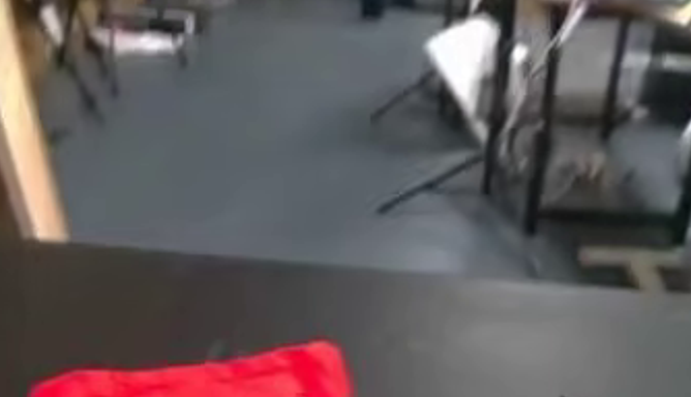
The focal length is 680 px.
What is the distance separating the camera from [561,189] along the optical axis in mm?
2475

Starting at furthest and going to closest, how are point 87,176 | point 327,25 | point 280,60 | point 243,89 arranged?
point 327,25, point 280,60, point 243,89, point 87,176

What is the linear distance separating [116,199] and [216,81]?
4.981 feet

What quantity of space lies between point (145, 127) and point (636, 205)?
7.034 feet

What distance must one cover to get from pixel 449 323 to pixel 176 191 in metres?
2.30

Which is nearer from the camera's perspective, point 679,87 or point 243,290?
point 243,290

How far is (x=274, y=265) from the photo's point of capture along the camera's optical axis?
0.45 metres

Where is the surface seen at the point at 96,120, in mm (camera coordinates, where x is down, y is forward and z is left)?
(-350, 3284, 1141)

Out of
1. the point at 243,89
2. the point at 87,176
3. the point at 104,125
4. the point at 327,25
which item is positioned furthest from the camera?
the point at 327,25

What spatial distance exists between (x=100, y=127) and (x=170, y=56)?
1.27 metres

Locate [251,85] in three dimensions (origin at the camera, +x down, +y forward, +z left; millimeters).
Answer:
(-606, 3833, 502)

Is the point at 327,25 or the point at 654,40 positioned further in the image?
the point at 327,25

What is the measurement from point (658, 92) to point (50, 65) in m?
3.21

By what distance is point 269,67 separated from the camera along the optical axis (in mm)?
4212

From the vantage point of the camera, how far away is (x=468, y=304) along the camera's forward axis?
0.40m

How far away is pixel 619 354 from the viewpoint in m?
0.36

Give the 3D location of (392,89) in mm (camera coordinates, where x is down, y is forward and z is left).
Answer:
(-589, 3793, -264)

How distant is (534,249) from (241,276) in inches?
70.82

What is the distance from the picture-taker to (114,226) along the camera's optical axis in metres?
2.35

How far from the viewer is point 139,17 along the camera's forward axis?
4.83 meters

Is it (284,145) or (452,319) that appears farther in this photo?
(284,145)

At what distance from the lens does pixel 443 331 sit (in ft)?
1.24

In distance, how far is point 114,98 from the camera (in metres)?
3.58
